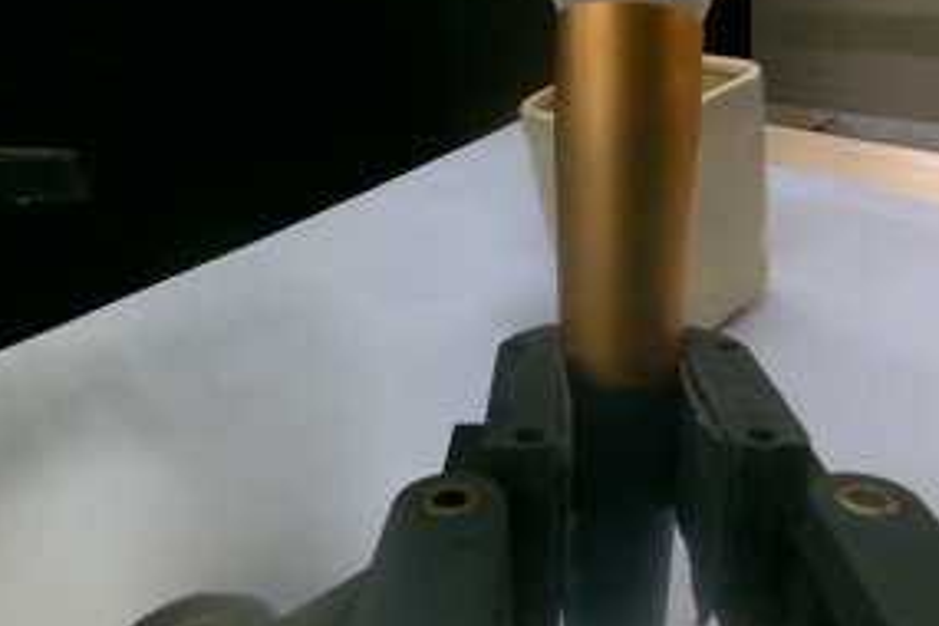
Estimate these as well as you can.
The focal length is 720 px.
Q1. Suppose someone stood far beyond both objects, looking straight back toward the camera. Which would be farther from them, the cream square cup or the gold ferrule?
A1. The gold ferrule

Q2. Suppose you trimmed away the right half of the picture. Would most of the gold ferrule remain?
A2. No

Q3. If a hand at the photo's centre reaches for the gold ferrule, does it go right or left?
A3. Right

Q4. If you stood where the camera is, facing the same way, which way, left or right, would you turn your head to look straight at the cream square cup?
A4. Right

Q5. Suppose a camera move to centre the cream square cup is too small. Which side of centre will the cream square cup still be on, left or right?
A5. Right

